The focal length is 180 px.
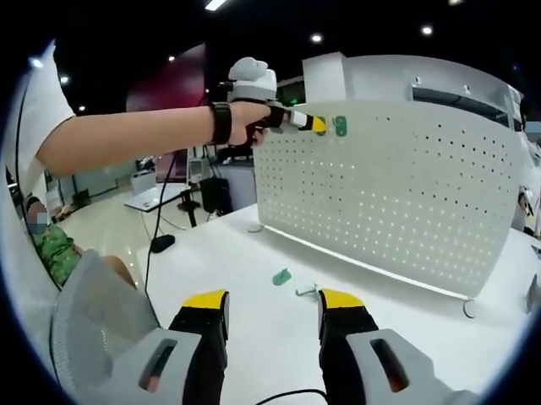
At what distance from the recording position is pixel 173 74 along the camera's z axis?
0.52 m

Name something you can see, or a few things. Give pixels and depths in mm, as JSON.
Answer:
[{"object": "metal hook", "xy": [306, 292], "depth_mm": 327}, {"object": "plate", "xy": [397, 186], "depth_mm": 282}, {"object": "green hook", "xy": [341, 126], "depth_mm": 326}]

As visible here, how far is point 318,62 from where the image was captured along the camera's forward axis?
2.07 m

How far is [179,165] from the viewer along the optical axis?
764 mm

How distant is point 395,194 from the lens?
0.948 ft

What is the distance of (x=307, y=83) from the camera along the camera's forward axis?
236.6 centimetres

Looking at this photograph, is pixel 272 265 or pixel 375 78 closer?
pixel 272 265

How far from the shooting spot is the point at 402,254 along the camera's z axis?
302 millimetres

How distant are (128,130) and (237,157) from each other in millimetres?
3005

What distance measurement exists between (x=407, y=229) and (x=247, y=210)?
62.6 centimetres

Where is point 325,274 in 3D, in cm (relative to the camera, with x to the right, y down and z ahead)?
(11.7, 15.1, 37.6)

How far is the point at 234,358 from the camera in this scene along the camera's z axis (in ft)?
0.65

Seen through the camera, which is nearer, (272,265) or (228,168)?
(272,265)

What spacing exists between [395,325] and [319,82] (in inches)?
118.88

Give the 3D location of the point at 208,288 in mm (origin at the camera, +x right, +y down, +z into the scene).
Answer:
(-143, 177, 346)

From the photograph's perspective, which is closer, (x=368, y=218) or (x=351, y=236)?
(x=368, y=218)

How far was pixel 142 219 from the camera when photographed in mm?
2691

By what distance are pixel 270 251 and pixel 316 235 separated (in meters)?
0.13
